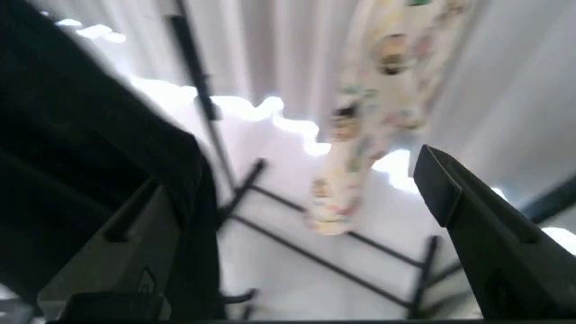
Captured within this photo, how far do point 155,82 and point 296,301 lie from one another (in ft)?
4.07

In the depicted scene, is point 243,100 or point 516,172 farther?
point 243,100

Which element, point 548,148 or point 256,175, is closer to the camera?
point 548,148

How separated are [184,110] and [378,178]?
938 mm

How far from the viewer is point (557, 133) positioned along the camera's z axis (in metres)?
0.83

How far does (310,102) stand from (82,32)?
1.45m

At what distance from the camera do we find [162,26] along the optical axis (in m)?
1.25

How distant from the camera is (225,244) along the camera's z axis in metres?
1.05

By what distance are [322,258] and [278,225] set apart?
19.9 cm

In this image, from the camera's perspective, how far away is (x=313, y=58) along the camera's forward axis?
1.02 meters

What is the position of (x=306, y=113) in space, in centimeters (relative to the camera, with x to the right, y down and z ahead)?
(8.5, -21.2, 126.3)

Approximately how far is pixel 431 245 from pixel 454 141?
1.213 ft

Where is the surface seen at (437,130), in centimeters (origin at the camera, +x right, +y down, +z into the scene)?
(51.2, -11.2, 98.5)

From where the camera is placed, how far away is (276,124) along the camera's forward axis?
131.3 cm

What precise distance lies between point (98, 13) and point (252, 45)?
95.4 centimetres

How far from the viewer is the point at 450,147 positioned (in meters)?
1.02

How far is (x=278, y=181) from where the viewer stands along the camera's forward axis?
46.61 inches

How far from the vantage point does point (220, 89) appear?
1.41 m

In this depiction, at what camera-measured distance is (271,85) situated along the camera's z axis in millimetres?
1221

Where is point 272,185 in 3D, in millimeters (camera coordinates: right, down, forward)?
(-58, 92, 1176)

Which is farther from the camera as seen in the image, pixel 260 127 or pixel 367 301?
pixel 260 127
